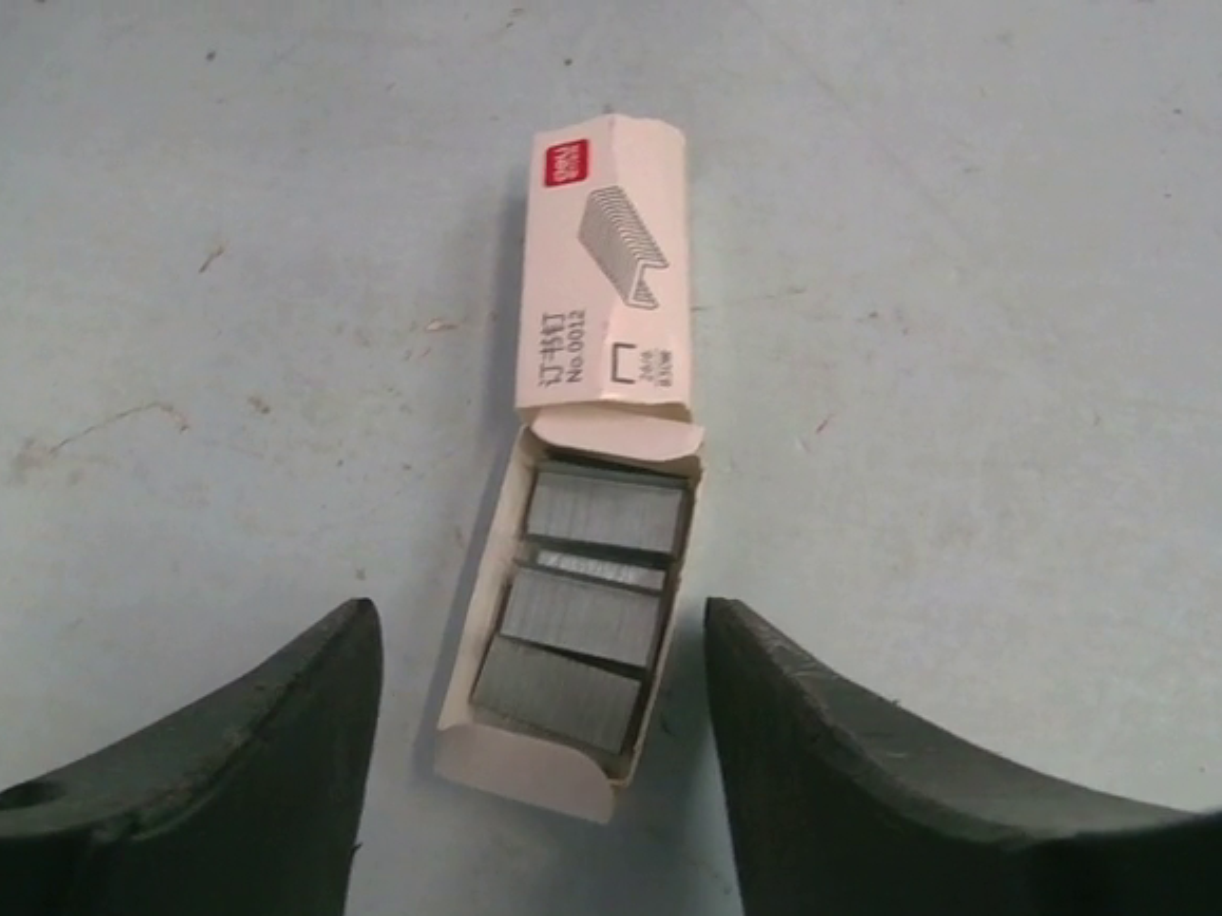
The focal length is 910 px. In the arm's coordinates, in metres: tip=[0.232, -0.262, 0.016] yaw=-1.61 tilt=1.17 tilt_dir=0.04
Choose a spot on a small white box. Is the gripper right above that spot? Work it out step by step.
Small white box: pixel (604, 378)
Where the gripper would land: (547, 621)
Error right in the picture ≈ 0.013 m
Error up in the picture ≈ 0.037 m
Picture right, in the arm's axes = (cos(yaw), sin(yaw)) = (cos(-1.61), sin(-1.61)) = (-0.039, -0.999)
Picture up, in the arm's axes = (-sin(yaw), cos(yaw)) = (0.999, -0.039)
Move = error right × picture right + error up × picture up = 0.013 × (-0.039, -0.999) + 0.037 × (0.999, -0.039) = (0.036, -0.014) m
Goal = tip + move = (0.232, -0.262) + (0.036, -0.014) = (0.268, -0.276) m
Length of the move = √(0.036² + (-0.014)²) = 0.039 m
Lined up (within 0.02 m)? 0.039 ≥ 0.02, so no
